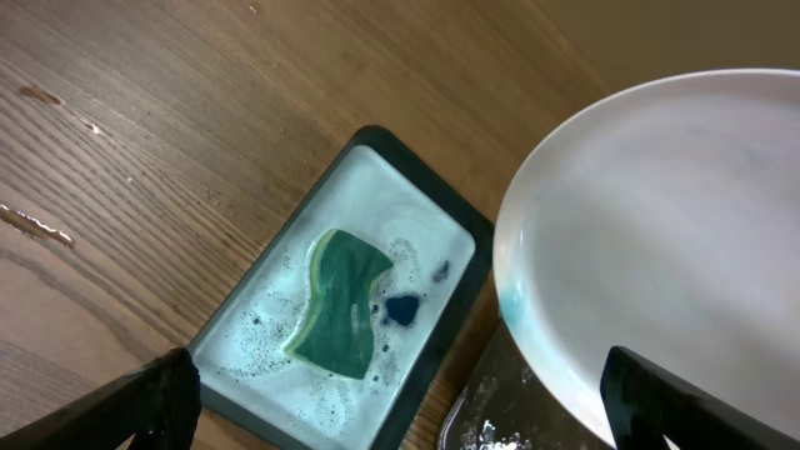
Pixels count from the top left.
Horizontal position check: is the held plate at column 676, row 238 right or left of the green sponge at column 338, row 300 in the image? Right
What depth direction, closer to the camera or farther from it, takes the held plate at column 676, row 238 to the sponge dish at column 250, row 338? Farther
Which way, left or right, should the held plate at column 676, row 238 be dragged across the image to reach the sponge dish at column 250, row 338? Left
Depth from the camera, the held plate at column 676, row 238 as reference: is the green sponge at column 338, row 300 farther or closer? Farther
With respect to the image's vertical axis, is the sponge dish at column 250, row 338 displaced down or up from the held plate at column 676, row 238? Down
